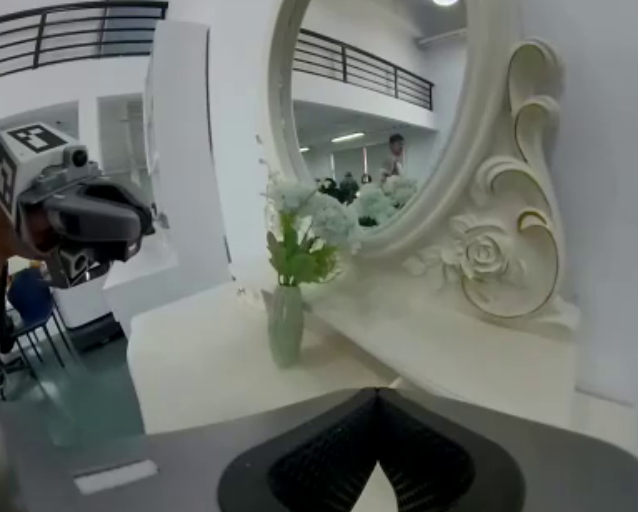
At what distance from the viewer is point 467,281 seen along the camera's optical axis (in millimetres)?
273

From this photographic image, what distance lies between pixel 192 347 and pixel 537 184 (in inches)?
24.63

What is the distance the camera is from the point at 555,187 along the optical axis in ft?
0.570

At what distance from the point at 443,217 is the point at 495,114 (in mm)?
132

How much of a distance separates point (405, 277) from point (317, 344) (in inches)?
7.89

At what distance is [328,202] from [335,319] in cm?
16.2

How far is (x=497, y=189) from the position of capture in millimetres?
215

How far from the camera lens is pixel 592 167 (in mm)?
143

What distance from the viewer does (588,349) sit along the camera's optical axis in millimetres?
171

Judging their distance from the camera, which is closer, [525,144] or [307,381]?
[525,144]

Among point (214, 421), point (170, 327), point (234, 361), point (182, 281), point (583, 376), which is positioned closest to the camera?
point (583, 376)

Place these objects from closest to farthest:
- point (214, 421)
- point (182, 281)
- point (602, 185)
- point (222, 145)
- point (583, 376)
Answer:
1. point (602, 185)
2. point (583, 376)
3. point (214, 421)
4. point (222, 145)
5. point (182, 281)

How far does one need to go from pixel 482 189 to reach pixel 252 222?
0.762m

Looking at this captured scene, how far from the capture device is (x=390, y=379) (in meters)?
0.326

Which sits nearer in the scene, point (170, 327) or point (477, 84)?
point (477, 84)

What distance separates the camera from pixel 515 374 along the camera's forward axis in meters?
0.183

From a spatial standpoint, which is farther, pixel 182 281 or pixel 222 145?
pixel 182 281

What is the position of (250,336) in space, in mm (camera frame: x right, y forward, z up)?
(-142, 506, -160)

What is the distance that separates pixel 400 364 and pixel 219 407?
0.272 m

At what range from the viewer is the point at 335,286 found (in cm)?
46.2

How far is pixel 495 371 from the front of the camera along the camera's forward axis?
0.644 ft

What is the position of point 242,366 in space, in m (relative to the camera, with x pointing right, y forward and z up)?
(-0.137, 0.419, -0.187)

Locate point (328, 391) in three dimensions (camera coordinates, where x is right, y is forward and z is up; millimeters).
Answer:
(8, 330, -189)
